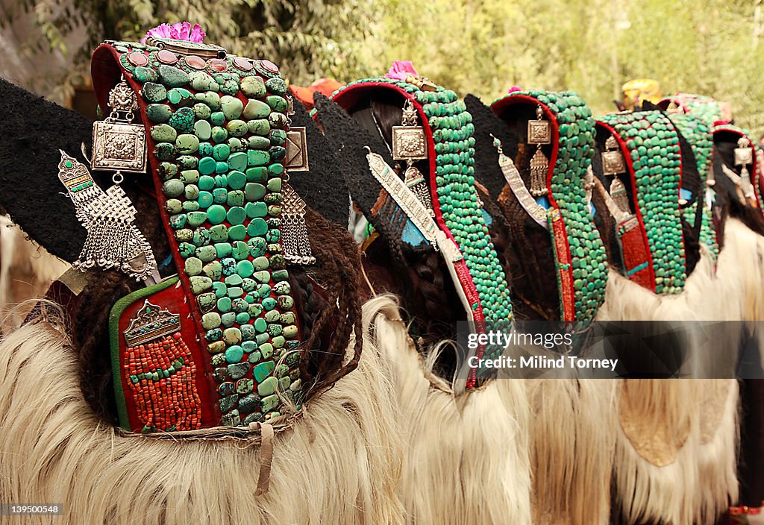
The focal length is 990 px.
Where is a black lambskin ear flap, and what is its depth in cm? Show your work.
Pixel: (321, 173)
Edge pixels: (298, 103), (342, 227)
Span in the image = sqrt((342 - 298)**2 + (227 - 103)**2) = 132 px
Physical span ~ 15.0 cm
Depth = focal length * physical span / span in the image = 990 * 15.0 / 132 = 112.5 cm
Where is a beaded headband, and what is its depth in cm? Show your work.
Pixel: (211, 238)
Edge pixels: (198, 42), (217, 424)
Span in the image = sqrt((217 - 198)**2 + (424 - 42)**2) = 382 px
Physical span ~ 37.8 cm
Depth = focal length * physical span / span in the image = 990 * 37.8 / 382 = 98.0 cm
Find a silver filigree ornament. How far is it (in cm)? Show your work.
Pixel: (107, 225)
Edge pixels: (61, 151), (147, 283)
Span in the image = sqrt((147 - 61)**2 + (283 - 151)**2) = 158 px
Physical span ~ 15.4 cm
Depth = focal length * physical span / span in the image = 990 * 15.4 / 158 = 96.5 cm
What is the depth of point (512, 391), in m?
1.369
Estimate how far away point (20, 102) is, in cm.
95.5
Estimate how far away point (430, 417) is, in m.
1.255
